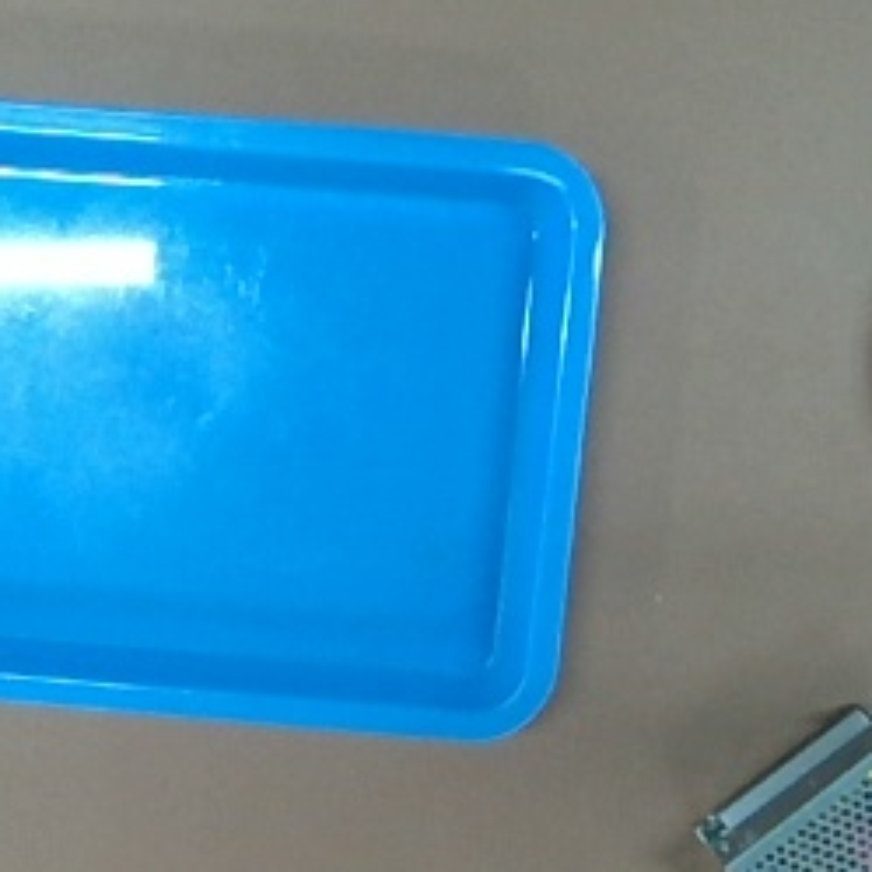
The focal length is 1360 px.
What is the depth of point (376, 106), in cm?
60.9
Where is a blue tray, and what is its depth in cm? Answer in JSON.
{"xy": [208, 400], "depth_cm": 62.7}
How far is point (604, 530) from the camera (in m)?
0.632
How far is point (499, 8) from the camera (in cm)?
60.2
